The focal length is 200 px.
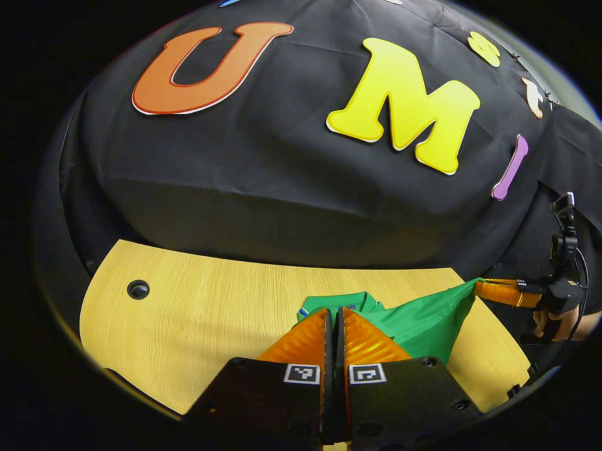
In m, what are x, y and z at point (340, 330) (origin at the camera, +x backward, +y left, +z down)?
(-0.102, -0.021, 0.071)

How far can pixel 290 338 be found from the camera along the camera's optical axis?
3.77 inches

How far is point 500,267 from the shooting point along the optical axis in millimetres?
549

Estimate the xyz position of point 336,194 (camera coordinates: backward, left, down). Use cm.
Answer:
(-37.2, -6.6, -6.7)

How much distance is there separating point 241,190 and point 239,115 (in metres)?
0.150

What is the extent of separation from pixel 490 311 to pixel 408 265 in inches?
12.90

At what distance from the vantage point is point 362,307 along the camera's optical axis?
367 mm

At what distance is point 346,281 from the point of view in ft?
1.459

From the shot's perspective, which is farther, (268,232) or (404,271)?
(404,271)

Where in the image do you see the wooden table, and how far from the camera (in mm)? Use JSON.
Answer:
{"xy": [200, 313], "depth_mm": 288}

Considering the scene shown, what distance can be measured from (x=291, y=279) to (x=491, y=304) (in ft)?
2.971

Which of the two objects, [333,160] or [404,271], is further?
[404,271]

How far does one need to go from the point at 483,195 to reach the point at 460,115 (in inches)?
11.11

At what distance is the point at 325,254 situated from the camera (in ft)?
1.489

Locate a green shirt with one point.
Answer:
(431, 319)

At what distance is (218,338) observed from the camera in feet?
0.834

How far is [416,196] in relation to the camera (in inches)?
15.33

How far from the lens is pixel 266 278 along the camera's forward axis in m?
0.408

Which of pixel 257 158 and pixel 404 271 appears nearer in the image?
pixel 257 158
